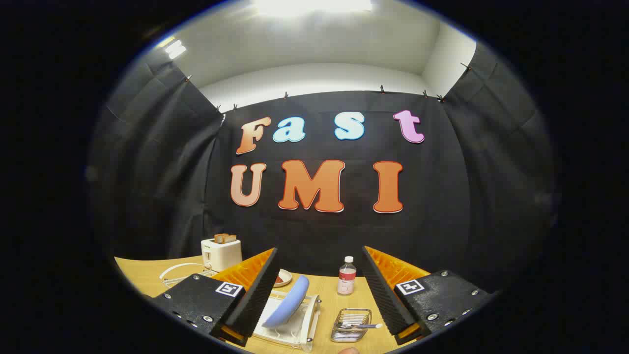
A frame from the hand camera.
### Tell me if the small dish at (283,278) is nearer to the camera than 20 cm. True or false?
false

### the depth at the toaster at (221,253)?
51.5 cm

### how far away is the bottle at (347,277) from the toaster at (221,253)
50.3 cm

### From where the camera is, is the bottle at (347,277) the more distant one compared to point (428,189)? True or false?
false

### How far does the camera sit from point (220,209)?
92.5 cm

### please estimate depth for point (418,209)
68.1 cm

